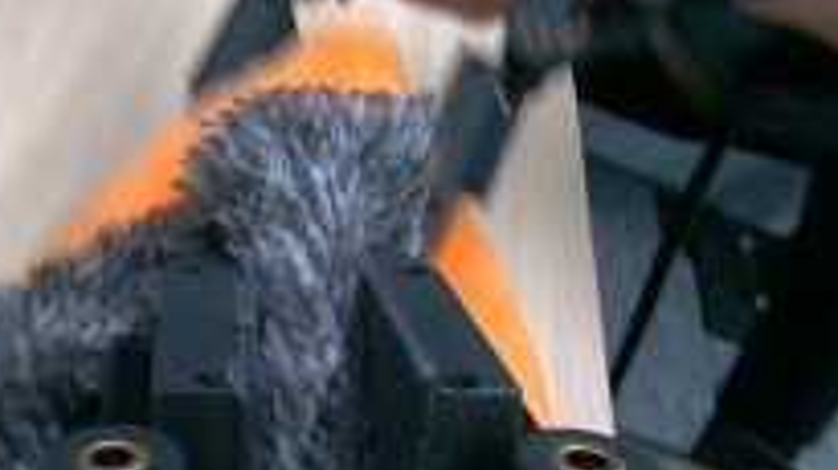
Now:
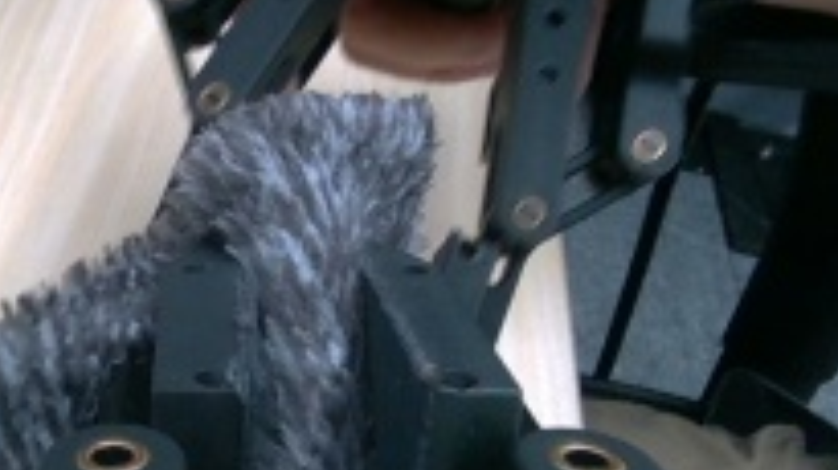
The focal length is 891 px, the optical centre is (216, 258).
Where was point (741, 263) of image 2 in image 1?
[717, 346]
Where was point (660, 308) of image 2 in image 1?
[636, 382]
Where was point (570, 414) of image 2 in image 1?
[601, 420]
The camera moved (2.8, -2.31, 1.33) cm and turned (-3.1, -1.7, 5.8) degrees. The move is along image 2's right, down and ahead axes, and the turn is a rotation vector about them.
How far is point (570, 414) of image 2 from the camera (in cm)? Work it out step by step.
In image 1: (601, 420)
Lens distortion: small
Corrected for the turn = (601, 420) rotated by (3.1, 1.7, -5.8) degrees = (642, 331)
Shift in y = 331 - 414 = -83 px
Pixels from centre = 331 - 258 = 73 px
Depth = (focal length · move down - pixels from centre · move ahead) / shift = (891 · (-2.31) - 73 · 1.33) / (-83) = (-2058.21 - 97.09) / (-83) = -2155.3 / (-83) = 26.0 cm
